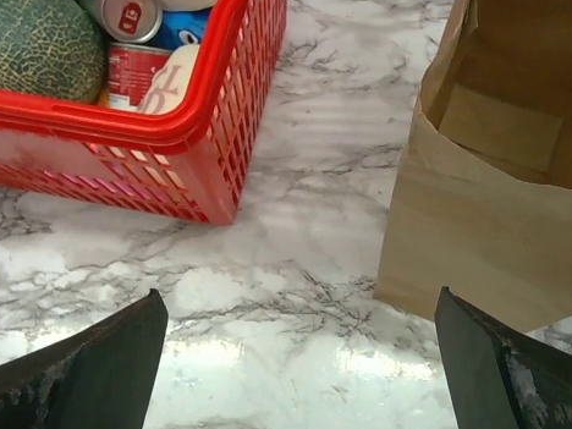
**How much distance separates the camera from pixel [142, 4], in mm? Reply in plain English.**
Pixel [142, 4] lies at roughly 423mm from the camera.

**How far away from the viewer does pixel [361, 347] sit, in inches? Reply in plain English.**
From where the picture was taken, pixel [361, 347] is about 17.0in away.

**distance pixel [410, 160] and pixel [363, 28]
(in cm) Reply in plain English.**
The distance of pixel [410, 160] from pixel [363, 28] is about 41.0cm.

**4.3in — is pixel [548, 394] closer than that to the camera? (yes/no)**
yes

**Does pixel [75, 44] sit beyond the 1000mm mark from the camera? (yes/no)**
no

